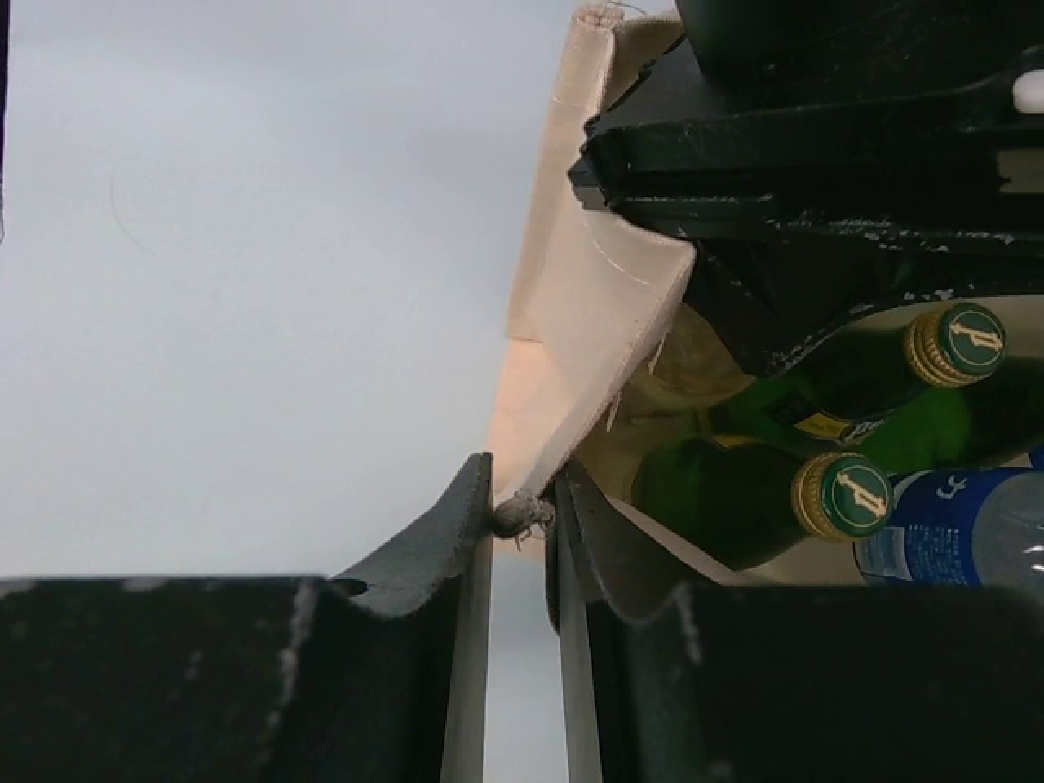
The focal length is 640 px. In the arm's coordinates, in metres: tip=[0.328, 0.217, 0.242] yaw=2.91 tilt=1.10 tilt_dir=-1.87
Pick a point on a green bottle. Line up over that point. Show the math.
Green bottle: at (744, 498)
Spot straight below the gripper: (475, 505)
Error right in the picture ≈ 0.091 m
Error up in the picture ≈ -0.003 m
Picture right, in the arm's axes = (cos(yaw), sin(yaw)) = (cos(2.91), sin(2.91)) = (-0.973, 0.230)
Picture up, in the arm's axes = (-sin(yaw), cos(yaw)) = (-0.230, -0.973)
Move = error right × picture right + error up × picture up = 0.091 × (-0.973, 0.230) + (-0.003) × (-0.230, -0.973) = (-0.088, 0.024) m
New position = tip + move = (0.328, 0.217) + (-0.088, 0.024) = (0.240, 0.241) m
Length of the move = √((-0.088)² + 0.024²) = 0.091 m
Lined up to begin with (within 0.02 m)? 0.091 ≥ 0.02, so no
